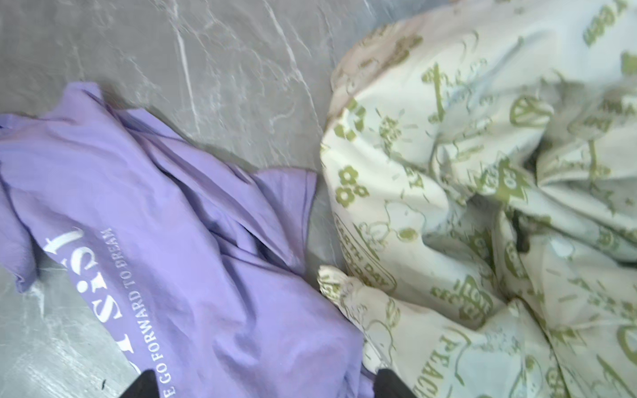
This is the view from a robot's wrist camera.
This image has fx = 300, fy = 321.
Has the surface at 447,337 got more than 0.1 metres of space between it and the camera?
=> yes
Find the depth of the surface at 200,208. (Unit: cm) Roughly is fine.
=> 28
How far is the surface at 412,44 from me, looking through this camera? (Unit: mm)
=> 242
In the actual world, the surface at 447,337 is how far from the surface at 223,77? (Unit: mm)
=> 326
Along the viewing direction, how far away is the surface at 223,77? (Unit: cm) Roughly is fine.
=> 35
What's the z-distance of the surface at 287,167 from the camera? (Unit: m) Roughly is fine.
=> 0.34
